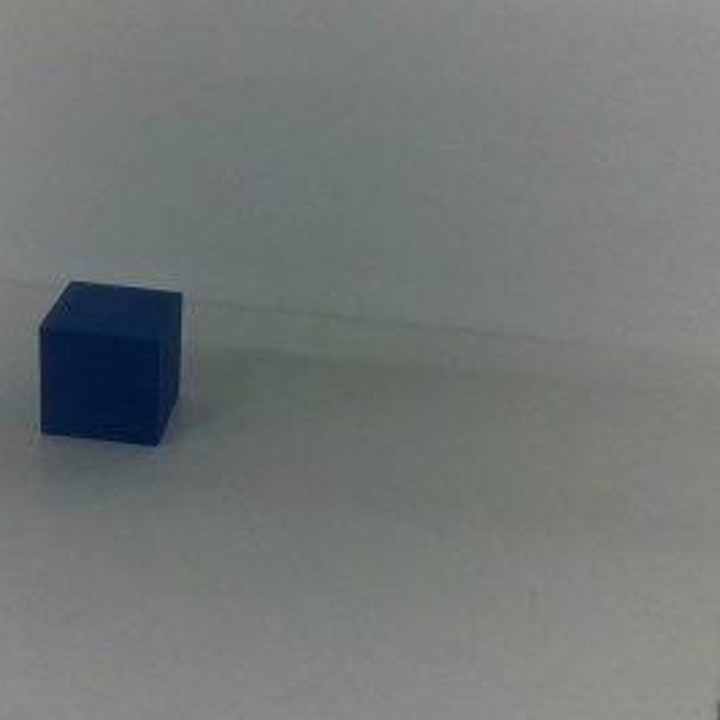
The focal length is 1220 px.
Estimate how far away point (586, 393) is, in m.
0.598
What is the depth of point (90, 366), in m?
0.501
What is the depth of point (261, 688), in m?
0.385
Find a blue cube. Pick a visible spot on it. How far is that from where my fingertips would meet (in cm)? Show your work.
Where the fingertips would meet: at (345, 682), depth ≈ 11.9 cm
Blue cube: at (109, 328), depth ≈ 50.0 cm
Ahead = object depth - fingertip depth = 50.0 - 11.9 = 38.1 cm
Right of the fingertips ≈ -7.3 cm
Down from the fingertips ≈ -4.2 cm
Total distance = sqrt(ahead^2 + right^2 + down^2) = sqrt(38.1^2 + (-7.3)^2 + (-4.2)^2) = 39.0 cm
